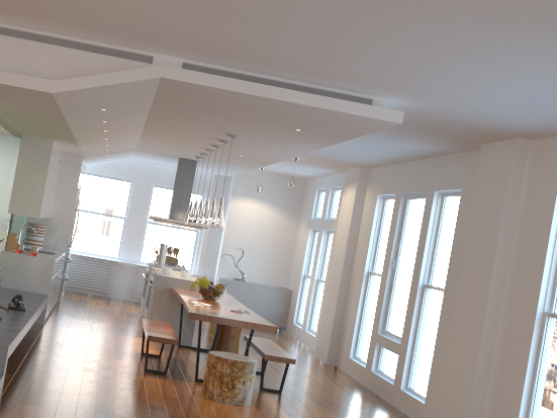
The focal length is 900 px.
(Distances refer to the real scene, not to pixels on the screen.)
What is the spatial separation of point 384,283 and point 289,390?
79.1 inches

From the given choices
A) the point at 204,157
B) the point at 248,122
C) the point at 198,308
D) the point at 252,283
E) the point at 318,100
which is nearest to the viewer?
the point at 318,100

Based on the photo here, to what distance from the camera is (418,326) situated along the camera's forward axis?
961cm

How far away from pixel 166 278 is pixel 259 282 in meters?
4.75

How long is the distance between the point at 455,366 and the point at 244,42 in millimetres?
3829

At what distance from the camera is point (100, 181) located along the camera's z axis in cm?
1617

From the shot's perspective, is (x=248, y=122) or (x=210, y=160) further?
(x=210, y=160)

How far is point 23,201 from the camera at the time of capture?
10.9m

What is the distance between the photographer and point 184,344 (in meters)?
11.4

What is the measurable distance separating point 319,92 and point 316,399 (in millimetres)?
3730

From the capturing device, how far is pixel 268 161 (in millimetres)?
11717

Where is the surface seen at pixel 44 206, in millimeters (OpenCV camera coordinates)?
(-3014, -27, 11381)

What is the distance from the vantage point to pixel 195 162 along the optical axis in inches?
539

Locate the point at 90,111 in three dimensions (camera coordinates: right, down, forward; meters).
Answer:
(-1.64, -0.85, 7.72)

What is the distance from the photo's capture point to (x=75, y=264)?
15.8 m

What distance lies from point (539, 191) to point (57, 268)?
666 cm

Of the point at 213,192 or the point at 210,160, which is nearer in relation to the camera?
the point at 210,160

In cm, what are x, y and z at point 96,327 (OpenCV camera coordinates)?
(-238, 155, 1157)

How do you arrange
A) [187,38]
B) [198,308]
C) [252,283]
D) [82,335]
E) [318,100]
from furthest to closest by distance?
1. [252,283]
2. [82,335]
3. [198,308]
4. [318,100]
5. [187,38]

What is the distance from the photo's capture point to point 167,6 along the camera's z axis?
16.5ft

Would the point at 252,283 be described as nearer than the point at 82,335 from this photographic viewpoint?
No

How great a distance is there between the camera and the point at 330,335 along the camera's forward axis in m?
12.3

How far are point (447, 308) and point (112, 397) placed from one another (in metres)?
3.36
